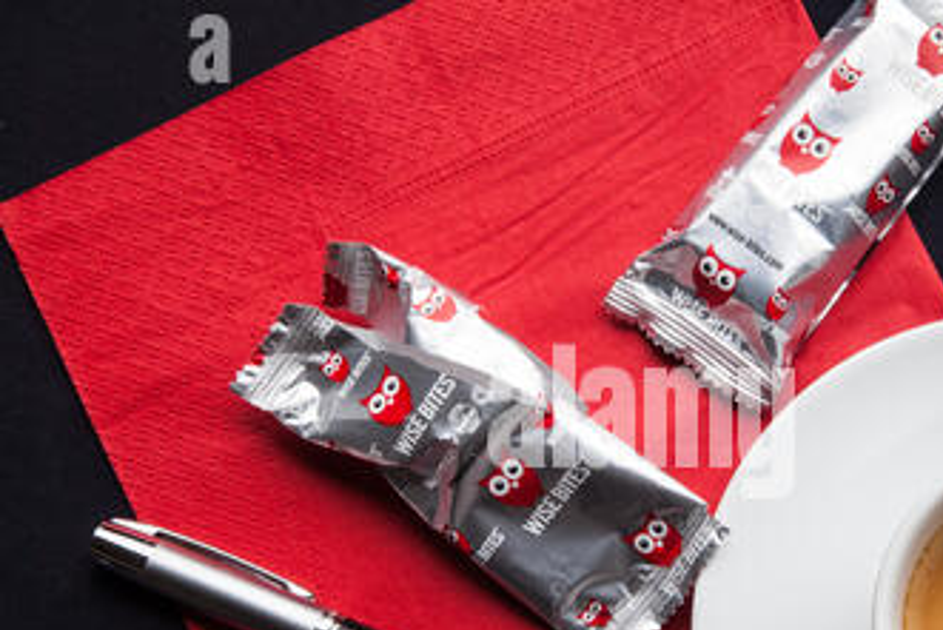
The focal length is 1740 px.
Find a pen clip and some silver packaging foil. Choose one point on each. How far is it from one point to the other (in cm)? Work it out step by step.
Pen clip: pixel (217, 557), depth ≈ 40.6 cm
Silver packaging foil: pixel (488, 451), depth ≈ 39.7 cm
Difference in the image plane ≈ 6.9 cm
Depth difference = 40.6 - 39.7 = 0.9 cm
Straight-line distance = √(difference in the image plane² + depth difference²) = √(6.9² + 0.9²) = 7.0 cm
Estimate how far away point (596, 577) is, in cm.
40.3
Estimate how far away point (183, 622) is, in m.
0.412
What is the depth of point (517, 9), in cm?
41.7
